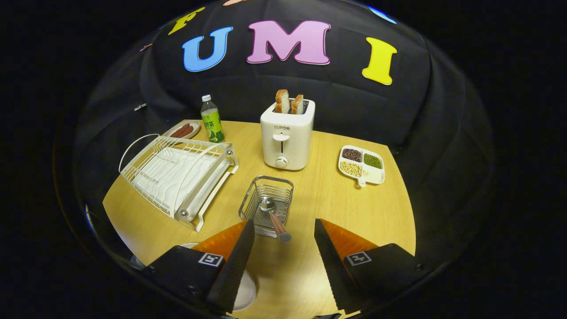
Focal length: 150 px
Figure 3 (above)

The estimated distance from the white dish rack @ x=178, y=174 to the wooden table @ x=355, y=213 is 0.487 m.
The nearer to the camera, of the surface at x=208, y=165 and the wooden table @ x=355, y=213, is the wooden table @ x=355, y=213.
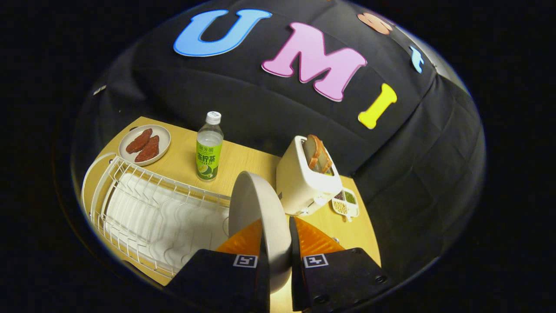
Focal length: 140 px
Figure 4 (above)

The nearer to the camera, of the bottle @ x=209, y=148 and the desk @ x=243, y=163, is the bottle.
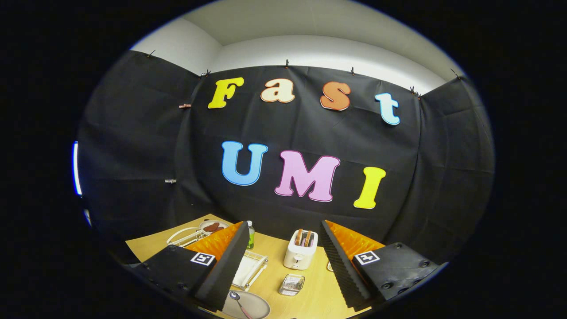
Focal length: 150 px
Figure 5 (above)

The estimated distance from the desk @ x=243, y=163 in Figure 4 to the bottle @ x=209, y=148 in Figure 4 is 0.192 m.
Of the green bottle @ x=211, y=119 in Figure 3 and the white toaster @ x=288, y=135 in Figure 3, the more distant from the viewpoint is the green bottle.
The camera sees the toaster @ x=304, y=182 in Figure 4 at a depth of 0.290 m.
